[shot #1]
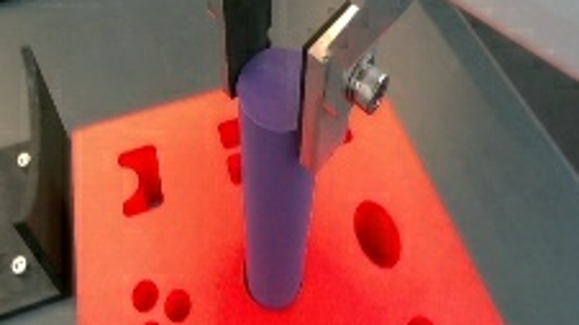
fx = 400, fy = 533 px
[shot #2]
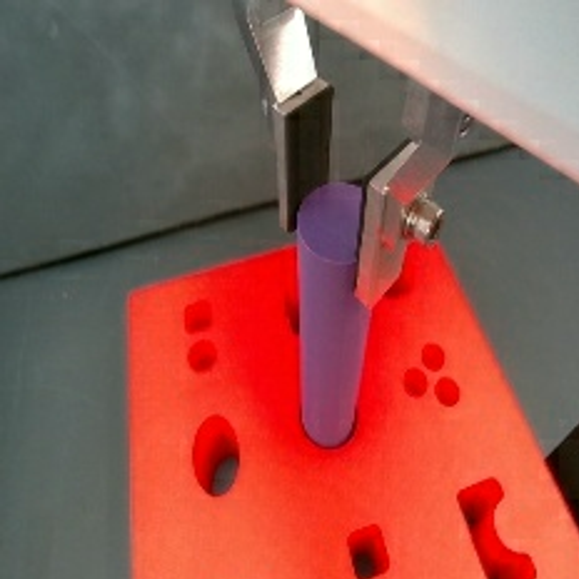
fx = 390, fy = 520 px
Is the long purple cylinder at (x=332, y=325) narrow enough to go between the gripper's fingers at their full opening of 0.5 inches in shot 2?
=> no
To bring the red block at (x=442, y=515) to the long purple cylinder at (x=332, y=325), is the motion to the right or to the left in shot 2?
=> left
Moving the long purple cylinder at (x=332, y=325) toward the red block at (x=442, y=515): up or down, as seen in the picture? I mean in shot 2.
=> down
